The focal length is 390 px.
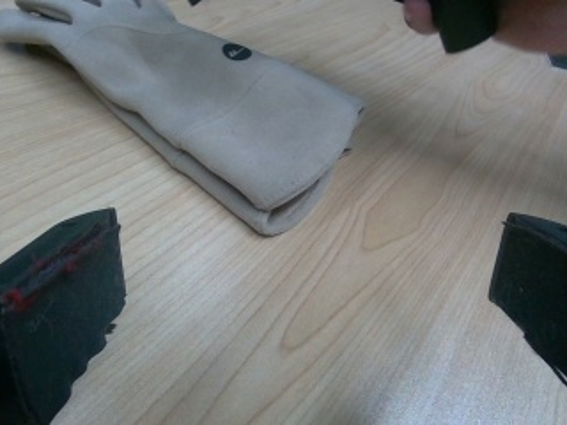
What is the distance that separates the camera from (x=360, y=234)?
0.562ft

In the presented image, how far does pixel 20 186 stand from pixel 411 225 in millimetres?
174

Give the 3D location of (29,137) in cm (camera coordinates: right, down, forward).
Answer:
(-12.5, -3.7, 18.4)

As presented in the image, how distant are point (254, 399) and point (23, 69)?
23.6 centimetres

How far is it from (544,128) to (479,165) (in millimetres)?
90

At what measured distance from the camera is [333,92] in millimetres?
183

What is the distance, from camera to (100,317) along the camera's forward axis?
0.251 feet

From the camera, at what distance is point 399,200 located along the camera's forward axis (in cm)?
19.2

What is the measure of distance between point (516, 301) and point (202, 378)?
88 millimetres

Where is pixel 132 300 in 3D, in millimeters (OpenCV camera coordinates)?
(-53, 30, 132)

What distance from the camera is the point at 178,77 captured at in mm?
197

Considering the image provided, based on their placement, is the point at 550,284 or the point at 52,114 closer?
the point at 550,284

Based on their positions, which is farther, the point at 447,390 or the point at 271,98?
the point at 271,98

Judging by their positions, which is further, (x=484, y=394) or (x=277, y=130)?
(x=277, y=130)

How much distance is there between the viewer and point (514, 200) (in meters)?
0.207

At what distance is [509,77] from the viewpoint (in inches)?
13.11

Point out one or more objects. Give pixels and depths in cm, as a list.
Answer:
- table (429, 266): 16.4 cm
- beige glove (222, 115): 18.2 cm

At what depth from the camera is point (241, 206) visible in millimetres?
166
